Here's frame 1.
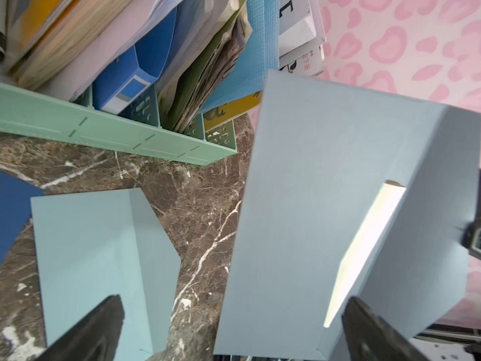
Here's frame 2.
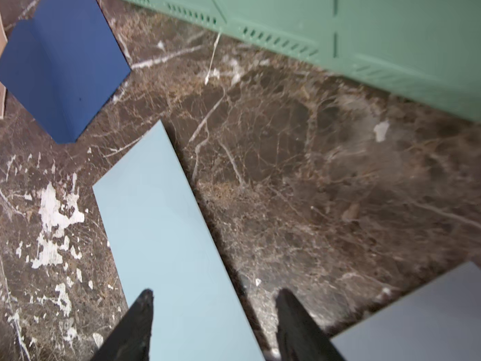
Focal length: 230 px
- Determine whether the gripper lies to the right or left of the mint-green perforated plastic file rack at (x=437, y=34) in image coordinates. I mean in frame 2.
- Left
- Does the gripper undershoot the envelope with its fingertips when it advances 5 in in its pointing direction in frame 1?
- Nope
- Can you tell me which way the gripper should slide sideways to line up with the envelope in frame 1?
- Right
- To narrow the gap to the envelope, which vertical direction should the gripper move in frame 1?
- Up
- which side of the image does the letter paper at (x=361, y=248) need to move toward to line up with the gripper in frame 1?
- Left
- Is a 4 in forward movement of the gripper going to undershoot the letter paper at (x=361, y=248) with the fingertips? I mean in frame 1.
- Nope
